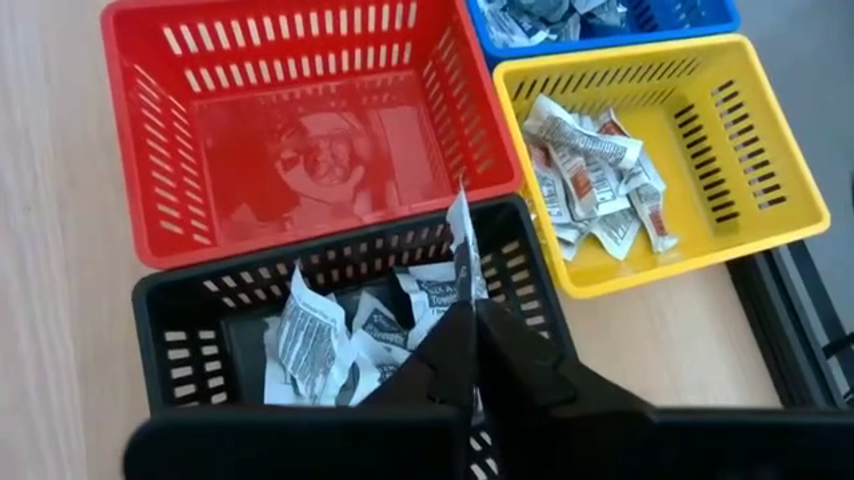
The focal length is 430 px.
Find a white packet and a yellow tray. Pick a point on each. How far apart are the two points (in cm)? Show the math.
White packet: pixel (315, 352), depth ≈ 16.3 cm
Yellow tray: pixel (686, 91), depth ≈ 25.9 cm
Difference across the image ≈ 23.9 cm
Depth difference = 25.9 - 16.3 = 9.6 cm
Straight-line distance = sqrt(difference across the image^2 + depth difference^2) = sqrt(23.9^2 + 9.6^2) = 25.8 cm
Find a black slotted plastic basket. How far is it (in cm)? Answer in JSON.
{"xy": [194, 300], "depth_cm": 17.2}
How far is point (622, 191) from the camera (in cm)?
23.4
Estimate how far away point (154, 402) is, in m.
0.143
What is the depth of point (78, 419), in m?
0.183
